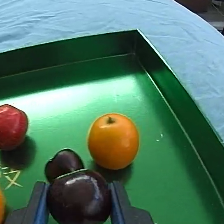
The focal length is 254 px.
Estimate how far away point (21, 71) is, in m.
0.27
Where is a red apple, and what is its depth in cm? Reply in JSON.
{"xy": [6, 127], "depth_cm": 18.2}
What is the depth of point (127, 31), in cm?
25.9
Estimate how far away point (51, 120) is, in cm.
22.1
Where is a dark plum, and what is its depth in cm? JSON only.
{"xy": [63, 162], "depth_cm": 15.9}
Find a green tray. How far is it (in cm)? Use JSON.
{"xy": [168, 102], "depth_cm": 22.2}
